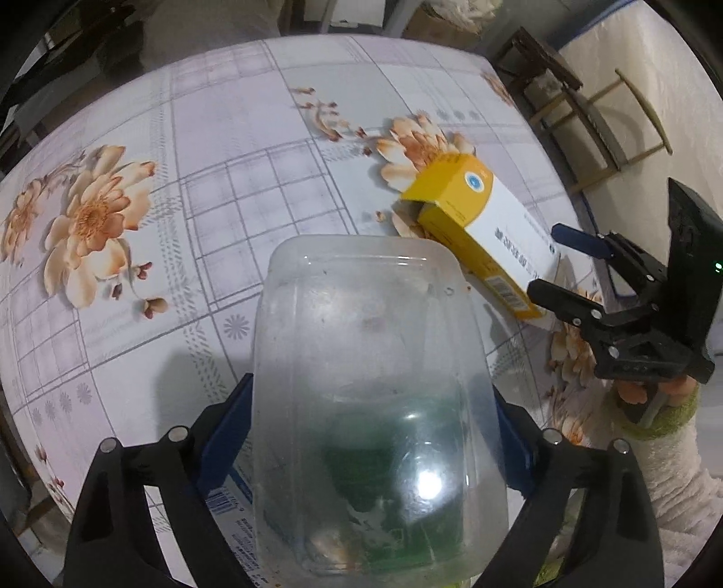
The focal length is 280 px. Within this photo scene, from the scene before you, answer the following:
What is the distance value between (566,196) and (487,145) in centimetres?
13.2

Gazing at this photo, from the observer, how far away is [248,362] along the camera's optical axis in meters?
0.139

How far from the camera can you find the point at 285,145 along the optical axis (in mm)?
163

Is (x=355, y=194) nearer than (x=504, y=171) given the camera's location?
Yes

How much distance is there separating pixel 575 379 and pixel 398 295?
0.248 m

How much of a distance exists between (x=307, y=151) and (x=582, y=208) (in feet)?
5.031

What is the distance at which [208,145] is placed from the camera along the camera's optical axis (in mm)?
148

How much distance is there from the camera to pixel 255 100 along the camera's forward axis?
0.161 m

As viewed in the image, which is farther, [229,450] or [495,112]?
[495,112]

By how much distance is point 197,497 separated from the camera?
4.5cm

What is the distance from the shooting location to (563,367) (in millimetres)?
206

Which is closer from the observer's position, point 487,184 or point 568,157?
point 487,184

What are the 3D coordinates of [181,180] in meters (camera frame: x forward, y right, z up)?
(0.140, -0.117, 0.082)

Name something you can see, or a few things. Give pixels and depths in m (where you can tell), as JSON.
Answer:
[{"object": "carton", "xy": [487, 230], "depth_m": 0.161}, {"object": "chair", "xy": [589, 114]}, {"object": "barcode", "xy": [226, 501], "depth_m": 0.120}, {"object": "clear plastic container", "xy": [371, 397]}, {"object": "green wrapper", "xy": [392, 475], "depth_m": 0.069}]

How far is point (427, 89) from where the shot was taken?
0.694ft

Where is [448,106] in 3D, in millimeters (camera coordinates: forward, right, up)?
(214, 86, 196)

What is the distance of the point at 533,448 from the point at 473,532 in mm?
33

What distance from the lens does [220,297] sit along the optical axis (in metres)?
0.140
